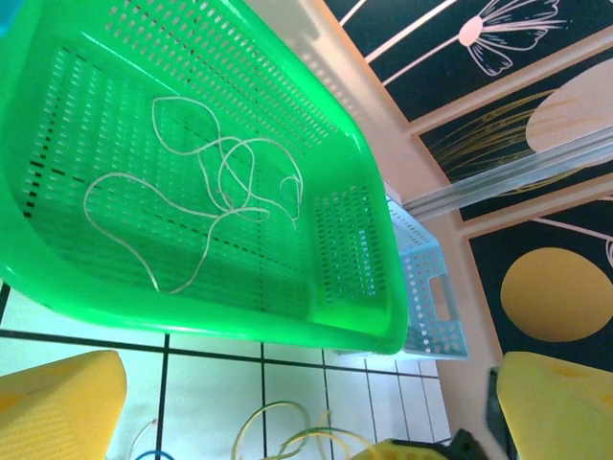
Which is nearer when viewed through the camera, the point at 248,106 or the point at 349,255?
the point at 248,106

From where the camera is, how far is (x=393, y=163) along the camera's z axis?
0.760 m

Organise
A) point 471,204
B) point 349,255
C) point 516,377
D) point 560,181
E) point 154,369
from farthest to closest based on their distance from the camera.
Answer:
point 471,204 > point 560,181 > point 349,255 > point 154,369 > point 516,377

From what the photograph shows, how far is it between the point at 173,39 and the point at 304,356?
1.019ft

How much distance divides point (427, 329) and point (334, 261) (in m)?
0.302

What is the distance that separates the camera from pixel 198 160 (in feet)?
1.104

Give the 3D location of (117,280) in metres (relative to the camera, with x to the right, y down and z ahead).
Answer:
(-0.120, 0.031, 0.241)

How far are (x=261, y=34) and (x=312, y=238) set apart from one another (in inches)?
8.85

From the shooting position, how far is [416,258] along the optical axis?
0.691 meters

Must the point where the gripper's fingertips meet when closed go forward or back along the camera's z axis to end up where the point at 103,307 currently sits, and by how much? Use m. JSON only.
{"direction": "forward", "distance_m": 0.041}

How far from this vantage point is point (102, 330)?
228 millimetres

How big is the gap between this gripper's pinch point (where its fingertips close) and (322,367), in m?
0.330

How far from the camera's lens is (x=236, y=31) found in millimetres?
309

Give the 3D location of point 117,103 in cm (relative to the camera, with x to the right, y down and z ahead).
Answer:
(-14.2, -9.7, 28.4)

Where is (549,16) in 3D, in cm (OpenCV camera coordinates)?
(32.3, -28.5, 49.6)

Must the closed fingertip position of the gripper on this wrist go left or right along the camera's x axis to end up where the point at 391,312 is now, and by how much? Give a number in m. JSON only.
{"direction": "right", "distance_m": 0.086}

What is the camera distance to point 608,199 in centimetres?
69.6

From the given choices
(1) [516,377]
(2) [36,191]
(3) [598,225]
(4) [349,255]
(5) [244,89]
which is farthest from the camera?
(3) [598,225]

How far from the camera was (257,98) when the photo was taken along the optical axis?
374 mm

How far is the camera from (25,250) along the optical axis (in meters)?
0.120

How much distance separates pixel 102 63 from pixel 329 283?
0.295 meters

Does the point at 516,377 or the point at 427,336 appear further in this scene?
the point at 427,336

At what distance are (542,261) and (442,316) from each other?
26.0 cm

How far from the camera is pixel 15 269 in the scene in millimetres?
116

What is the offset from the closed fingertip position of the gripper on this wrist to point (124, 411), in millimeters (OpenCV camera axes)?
(-108, 72, 130)

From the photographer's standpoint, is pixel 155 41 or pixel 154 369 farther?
pixel 155 41
